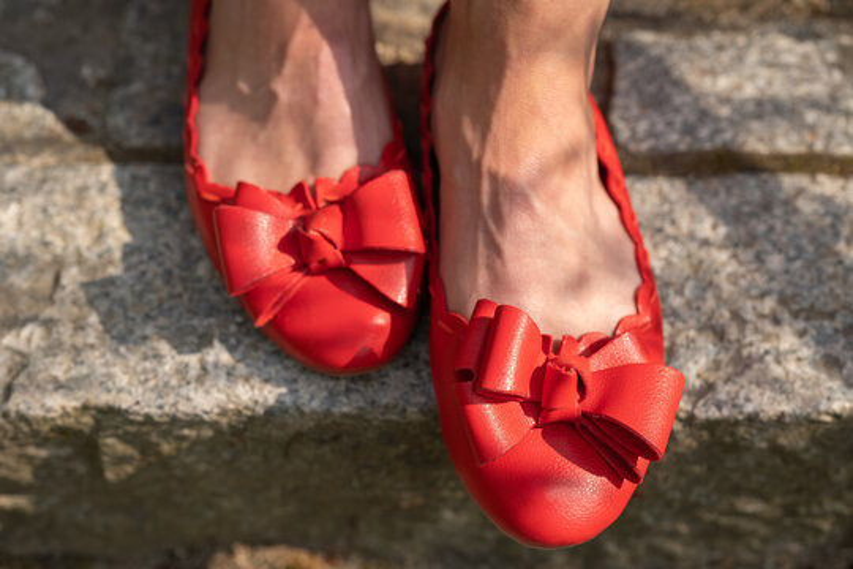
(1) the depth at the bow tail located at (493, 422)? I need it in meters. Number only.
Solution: 0.44
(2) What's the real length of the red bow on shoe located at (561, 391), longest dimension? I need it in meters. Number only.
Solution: 0.08
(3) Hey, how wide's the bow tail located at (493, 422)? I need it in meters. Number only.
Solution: 0.03
